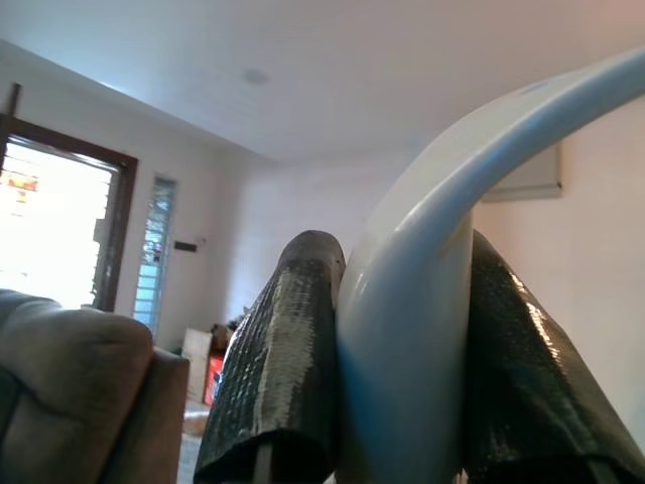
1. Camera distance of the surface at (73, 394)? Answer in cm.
86.2
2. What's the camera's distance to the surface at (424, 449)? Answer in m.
0.061
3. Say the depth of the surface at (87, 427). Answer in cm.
83.6
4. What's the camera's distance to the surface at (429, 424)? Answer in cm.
6.0
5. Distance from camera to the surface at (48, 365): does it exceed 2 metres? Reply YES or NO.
NO
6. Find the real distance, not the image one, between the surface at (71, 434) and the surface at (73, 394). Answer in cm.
7.6
